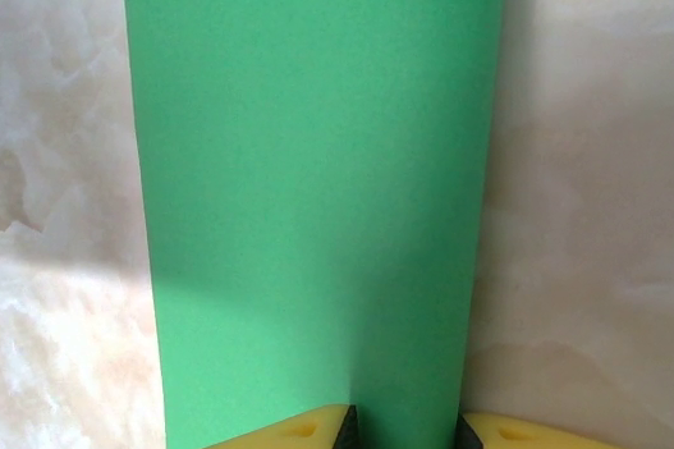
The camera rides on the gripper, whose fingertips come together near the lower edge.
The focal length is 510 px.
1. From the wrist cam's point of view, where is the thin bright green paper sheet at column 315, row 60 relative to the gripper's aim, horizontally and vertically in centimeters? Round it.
left: 2; up: 6
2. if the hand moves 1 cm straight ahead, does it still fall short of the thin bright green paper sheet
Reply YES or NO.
YES.
